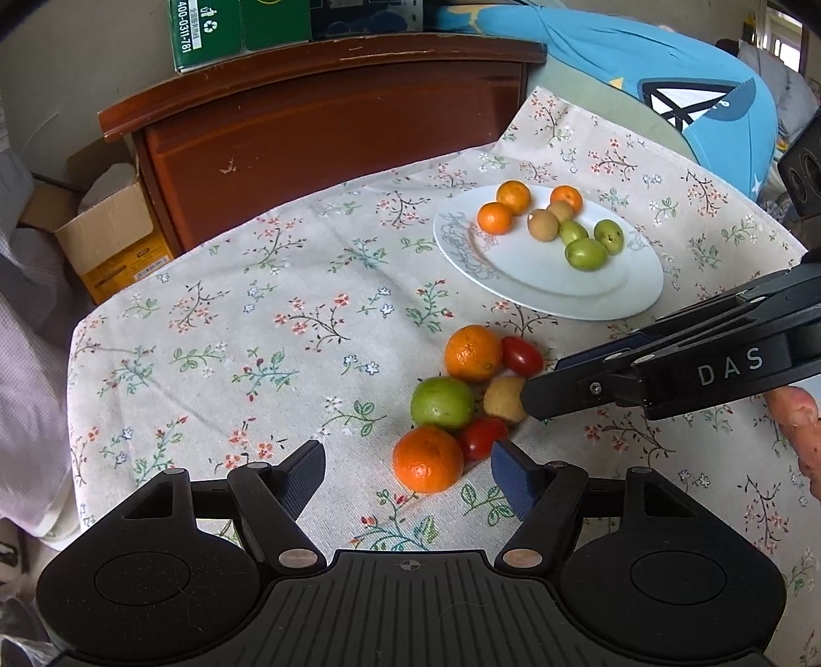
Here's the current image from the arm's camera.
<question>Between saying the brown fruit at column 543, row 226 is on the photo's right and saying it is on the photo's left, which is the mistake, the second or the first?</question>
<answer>the second</answer>
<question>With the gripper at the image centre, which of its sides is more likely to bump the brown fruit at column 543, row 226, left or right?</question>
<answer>right</answer>
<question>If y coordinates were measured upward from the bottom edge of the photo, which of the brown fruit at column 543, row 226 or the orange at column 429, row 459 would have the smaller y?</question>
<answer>the orange</answer>
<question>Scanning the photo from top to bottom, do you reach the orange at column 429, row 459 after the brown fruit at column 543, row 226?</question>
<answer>yes</answer>
